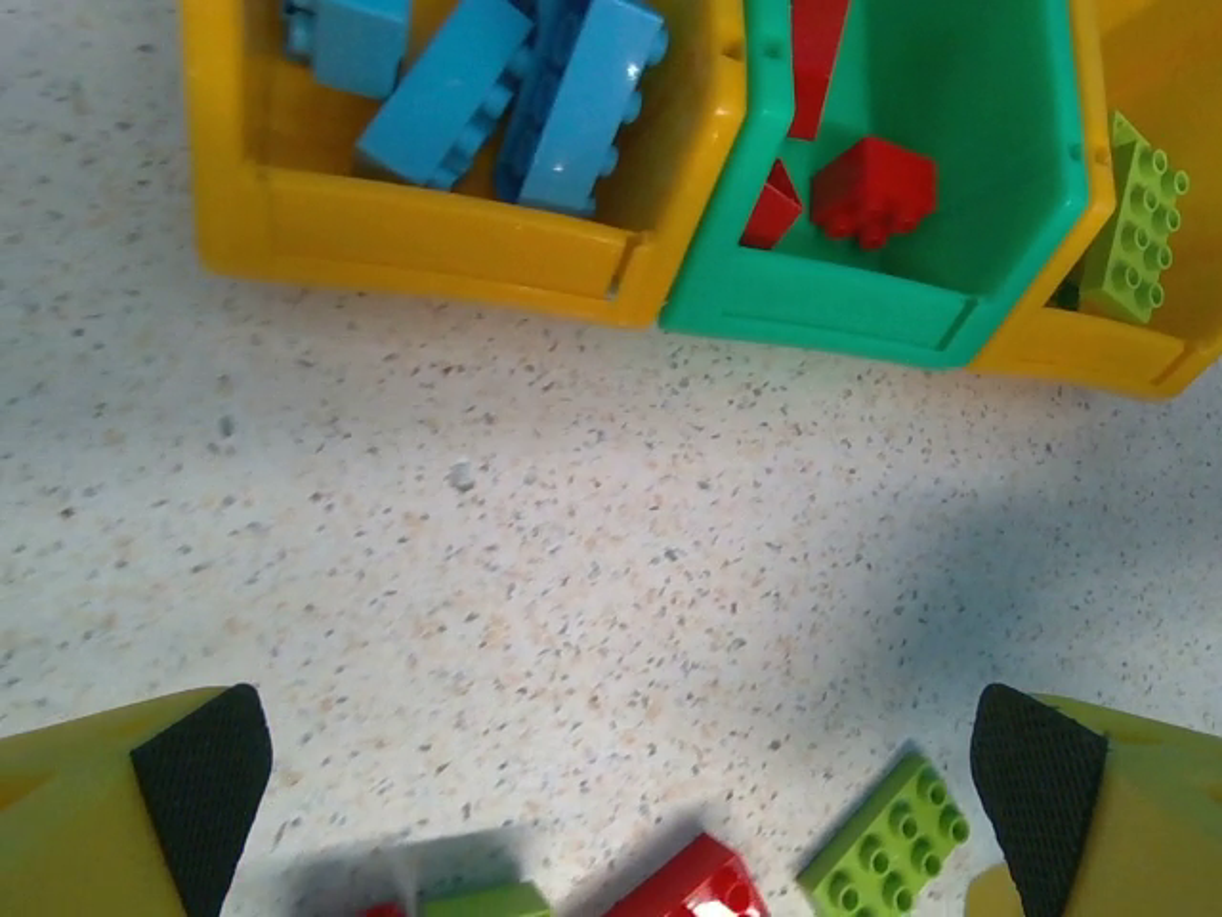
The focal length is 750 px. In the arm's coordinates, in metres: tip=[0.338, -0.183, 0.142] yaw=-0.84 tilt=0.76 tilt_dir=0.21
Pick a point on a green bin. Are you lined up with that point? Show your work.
Green bin: at (821, 318)
Going straight down, the gripper lands at: (430, 648)
Error right in the image ≈ 0.106 m
Error up in the image ≈ 0.099 m
Image right, in the arm's axes = (cos(yaw), sin(yaw)) = (cos(-0.84), sin(-0.84)) = (0.667, -0.745)
Image up, in the arm's axes = (-sin(yaw), cos(yaw)) = (0.745, 0.667)
Move = error right × image right + error up × image up = 0.106 × (0.667, -0.745) + 0.099 × (0.745, 0.667) = (0.144, -0.013) m
Target = tip + move = (0.338, -0.183) + (0.144, -0.013) = (0.482, -0.196) m
Distance to move = √(0.144² + (-0.013)²) = 0.145 m
Lined up (within 0.02 m)? 0.145 ≥ 0.02, so no
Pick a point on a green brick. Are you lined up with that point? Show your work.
Green brick: at (1131, 232)
Going straight down, the gripper lands at: (430, 648)
Error right in the image ≈ 0.245 m
Error up in the image ≈ 0.150 m
Image right, in the arm's axes = (cos(yaw), sin(yaw)) = (cos(-0.84), sin(-0.84)) = (0.667, -0.745)
Image up, in the arm's axes = (-sin(yaw), cos(yaw)) = (0.745, 0.667)
Move = error right × image right + error up × image up = 0.245 × (0.667, -0.745) + 0.150 × (0.745, 0.667) = (0.275, -0.082) m
Target = tip + move = (0.338, -0.183) + (0.275, -0.082) = (0.613, -0.265) m
Distance to move = √(0.275² + (-0.082)²) = 0.287 m
Lined up (within 0.02 m)? 0.287 ≥ 0.02, so no
